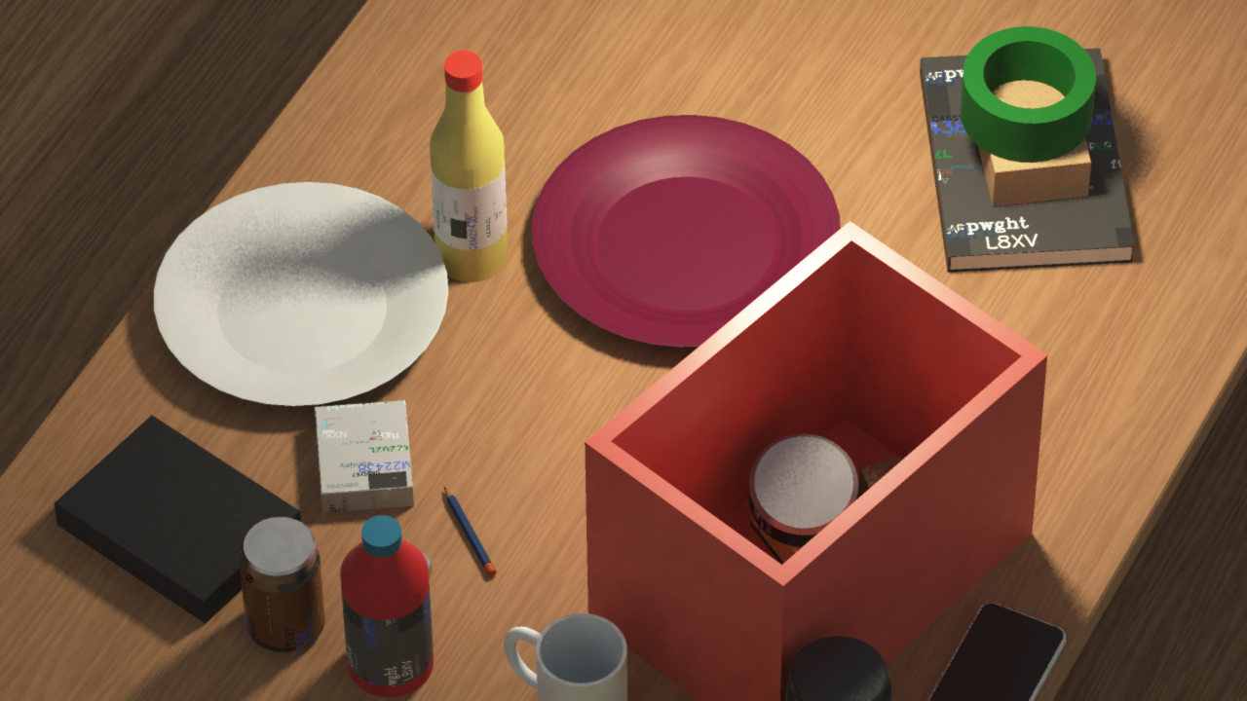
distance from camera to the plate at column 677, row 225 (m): 4.32
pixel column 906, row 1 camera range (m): 4.49
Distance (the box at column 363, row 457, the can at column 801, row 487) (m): 0.36
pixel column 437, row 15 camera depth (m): 4.48
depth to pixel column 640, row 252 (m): 4.30
